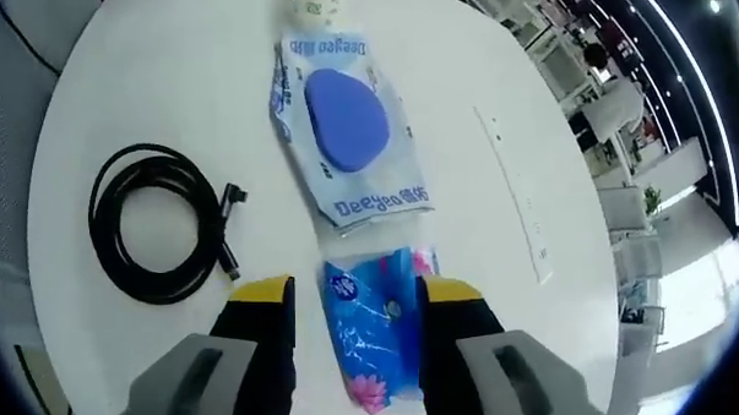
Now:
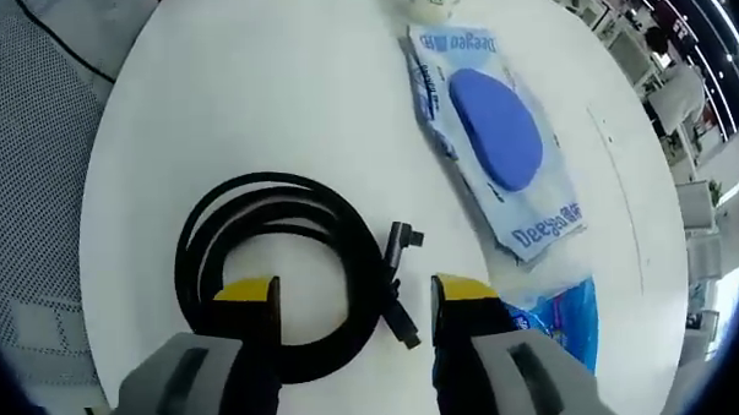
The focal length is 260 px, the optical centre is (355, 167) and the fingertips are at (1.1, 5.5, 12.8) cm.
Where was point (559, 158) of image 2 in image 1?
[409, 147]
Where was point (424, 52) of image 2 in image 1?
[290, 55]
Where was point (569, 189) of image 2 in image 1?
[416, 174]
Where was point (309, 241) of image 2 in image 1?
[171, 194]
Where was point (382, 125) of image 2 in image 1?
[240, 114]
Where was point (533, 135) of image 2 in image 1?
[381, 125]
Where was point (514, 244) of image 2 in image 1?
[332, 212]
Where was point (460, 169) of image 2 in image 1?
[292, 149]
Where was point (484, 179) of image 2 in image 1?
[318, 159]
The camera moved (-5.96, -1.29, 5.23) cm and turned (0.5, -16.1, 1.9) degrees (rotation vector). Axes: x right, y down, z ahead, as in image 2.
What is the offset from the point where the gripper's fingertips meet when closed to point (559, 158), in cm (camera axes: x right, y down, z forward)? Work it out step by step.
In image 1: (409, 147)
Lens distortion: too large to triangulate
Estimated depth ~ 17.7 cm
Right of the camera ~ 18.0 cm
Down from the camera ~ -0.8 cm
From the fingertips = (right, down, depth) - fingertips = (18.0, -0.8, 17.7) - (1.1, 5.5, 12.8) = (16.9, -6.3, 4.9) cm
Is that point where the fingertips would close? no
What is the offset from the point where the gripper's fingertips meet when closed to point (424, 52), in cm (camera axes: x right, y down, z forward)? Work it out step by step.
In image 1: (290, 55)
Lens distortion: too large to triangulate
Estimated depth ~ 20.3 cm
Right of the camera ~ 6.0 cm
Down from the camera ~ -10.0 cm
From the fingertips = (right, down, depth) - fingertips = (6.0, -10.0, 20.3) - (1.1, 5.5, 12.8) = (4.9, -15.5, 7.5) cm
Is that point where the fingertips would close? no
